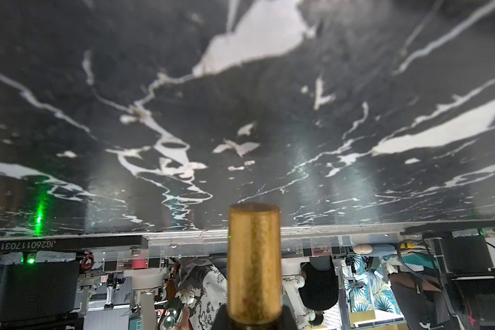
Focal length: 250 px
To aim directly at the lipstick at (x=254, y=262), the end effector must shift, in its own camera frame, up.
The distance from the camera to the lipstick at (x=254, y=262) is eight centimetres.
